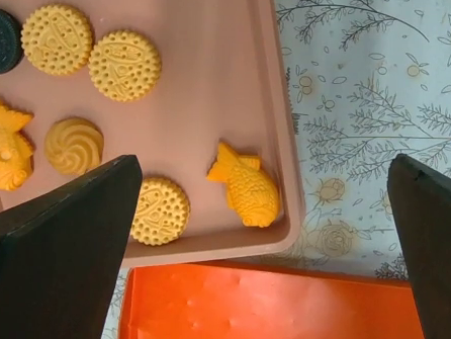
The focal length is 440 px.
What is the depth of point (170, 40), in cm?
30.2
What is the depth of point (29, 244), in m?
0.082
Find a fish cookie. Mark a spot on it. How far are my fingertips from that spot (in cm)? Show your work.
Where the fingertips would meet: pixel (261, 163), depth ≈ 14.9 cm
Fish cookie: pixel (246, 185), depth ≈ 29.4 cm
Forward = object depth - fingertip depth = 29.4 - 14.9 = 14.5 cm
Right of the fingertips ≈ -1.1 cm
Down from the fingertips ≈ 3.3 cm
Straight-line distance = sqrt(forward^2 + right^2 + down^2) = sqrt(14.5^2 + (-1.1)^2 + 3.3^2) = 14.9 cm
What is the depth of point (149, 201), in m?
0.302
